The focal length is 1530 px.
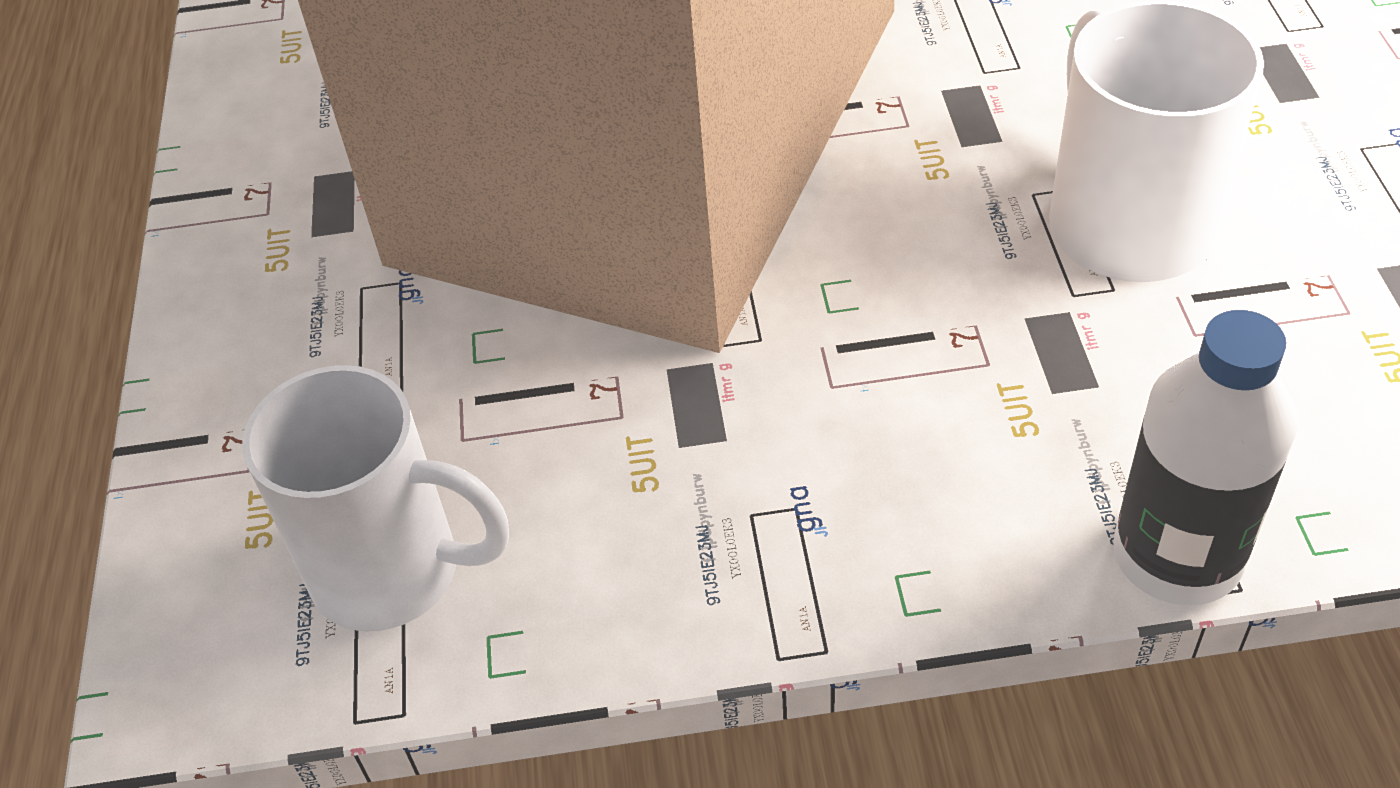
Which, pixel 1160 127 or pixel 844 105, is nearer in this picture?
pixel 1160 127

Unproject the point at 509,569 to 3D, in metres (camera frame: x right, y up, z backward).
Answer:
(-0.088, -0.081, -0.711)

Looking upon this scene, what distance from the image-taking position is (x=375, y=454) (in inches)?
27.70

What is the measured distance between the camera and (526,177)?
0.742 m

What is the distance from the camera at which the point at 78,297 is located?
2121mm

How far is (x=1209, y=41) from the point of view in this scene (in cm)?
77.3

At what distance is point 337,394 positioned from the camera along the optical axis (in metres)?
0.670

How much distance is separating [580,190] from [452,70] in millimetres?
82

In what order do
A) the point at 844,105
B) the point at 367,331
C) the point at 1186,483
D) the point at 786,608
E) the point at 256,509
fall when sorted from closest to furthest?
the point at 1186,483
the point at 786,608
the point at 256,509
the point at 367,331
the point at 844,105

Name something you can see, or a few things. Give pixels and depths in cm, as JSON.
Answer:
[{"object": "mug", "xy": [375, 521], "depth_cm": 63.8}]

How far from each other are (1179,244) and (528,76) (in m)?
0.341

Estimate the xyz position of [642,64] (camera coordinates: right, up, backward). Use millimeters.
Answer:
(-25, 141, -658)

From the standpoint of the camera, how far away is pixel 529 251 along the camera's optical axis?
2.576 ft

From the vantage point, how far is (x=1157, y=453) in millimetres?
620

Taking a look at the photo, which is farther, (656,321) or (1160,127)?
(656,321)

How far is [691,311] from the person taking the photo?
0.771m

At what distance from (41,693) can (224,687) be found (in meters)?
1.184

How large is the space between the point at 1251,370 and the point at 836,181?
1.103ft
